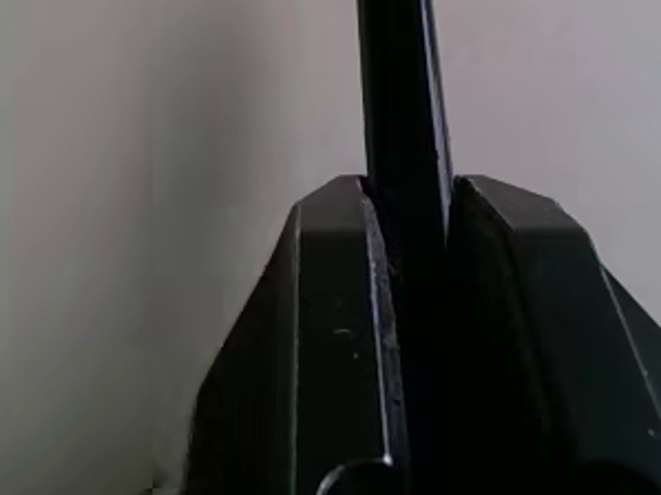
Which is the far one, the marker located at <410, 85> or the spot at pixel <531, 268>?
marker located at <410, 85>
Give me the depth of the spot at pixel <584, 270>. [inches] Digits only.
2.8
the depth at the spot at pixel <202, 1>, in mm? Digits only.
149
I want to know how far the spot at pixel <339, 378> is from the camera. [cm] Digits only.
6.2
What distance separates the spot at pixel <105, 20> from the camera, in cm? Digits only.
14.2
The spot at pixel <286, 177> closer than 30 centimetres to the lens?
yes
